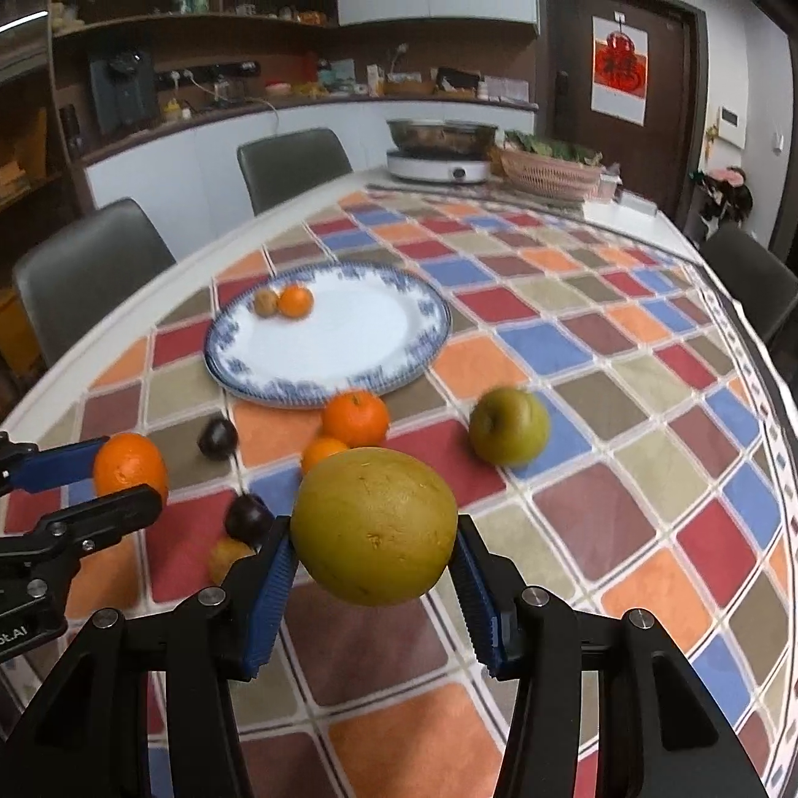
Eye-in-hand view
- From this photo, how wide is the big yellow fruit near [372, 514]? Round it. Tell me briefly.
- 2in
